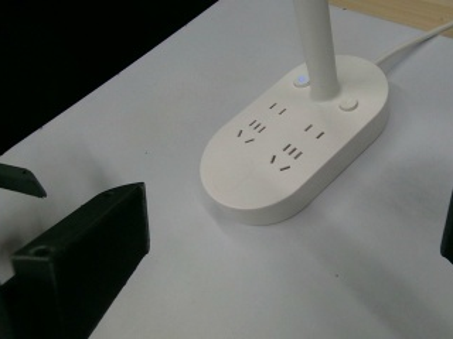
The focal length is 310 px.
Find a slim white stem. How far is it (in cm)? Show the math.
Pixel: (316, 43)
Edges: (303, 51), (333, 47)
Size in pixels = sqrt((333 - 303)**2 + (51 - 47)**2) = 30 px
Physical size ~ 2.1 cm
Distance from the camera = focal length * physical size / size in pixels = 310 * 2.1 / 30 = 21.7 cm
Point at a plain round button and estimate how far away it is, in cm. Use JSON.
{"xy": [348, 106], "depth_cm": 24.2}
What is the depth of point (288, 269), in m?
0.22
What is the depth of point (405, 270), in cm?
19.5
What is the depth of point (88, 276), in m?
0.07
